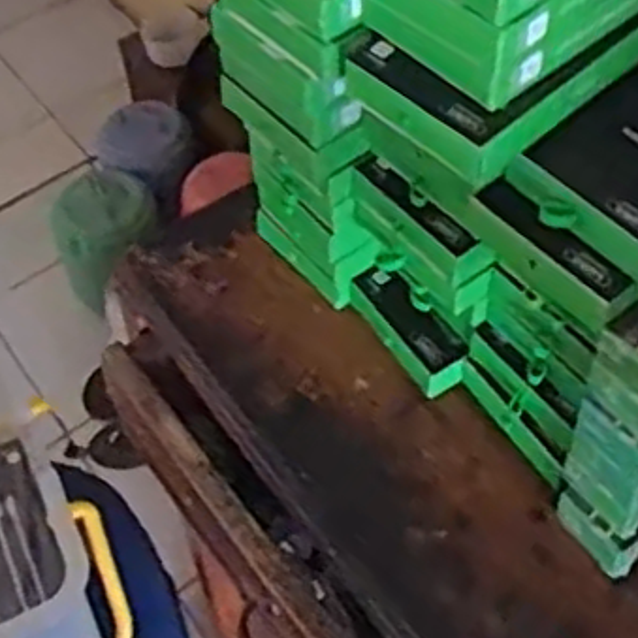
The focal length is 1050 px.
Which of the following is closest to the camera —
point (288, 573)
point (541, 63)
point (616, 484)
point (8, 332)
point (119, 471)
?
point (541, 63)

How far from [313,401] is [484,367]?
0.352ft

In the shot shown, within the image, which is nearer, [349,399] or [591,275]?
[591,275]

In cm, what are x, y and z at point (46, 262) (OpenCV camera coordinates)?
(-43.3, -9.1, 166.7)

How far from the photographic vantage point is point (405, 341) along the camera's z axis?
0.658 m

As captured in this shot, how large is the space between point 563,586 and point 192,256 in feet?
1.039

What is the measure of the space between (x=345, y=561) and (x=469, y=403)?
12.6cm

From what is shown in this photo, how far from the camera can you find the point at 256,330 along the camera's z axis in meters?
0.685

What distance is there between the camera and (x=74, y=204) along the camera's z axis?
1.584 metres

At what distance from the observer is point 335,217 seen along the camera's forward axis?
0.631 metres

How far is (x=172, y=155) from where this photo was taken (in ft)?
5.253

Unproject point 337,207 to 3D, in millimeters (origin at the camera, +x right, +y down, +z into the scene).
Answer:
(11, -67, 626)

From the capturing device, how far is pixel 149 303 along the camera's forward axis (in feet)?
2.352

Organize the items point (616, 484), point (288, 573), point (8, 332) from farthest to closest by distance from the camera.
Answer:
point (8, 332) > point (288, 573) > point (616, 484)

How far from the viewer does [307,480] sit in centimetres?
64.0

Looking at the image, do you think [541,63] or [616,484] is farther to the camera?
[616,484]

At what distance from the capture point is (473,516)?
612 millimetres

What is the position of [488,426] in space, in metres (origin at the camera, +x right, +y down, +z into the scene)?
(0.103, 0.064, 0.649)

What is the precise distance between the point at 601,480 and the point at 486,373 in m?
0.100

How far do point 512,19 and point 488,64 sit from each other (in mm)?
25

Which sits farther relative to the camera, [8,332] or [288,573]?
[8,332]

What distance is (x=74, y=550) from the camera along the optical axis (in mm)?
694

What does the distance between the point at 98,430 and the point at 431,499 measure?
38.65 inches
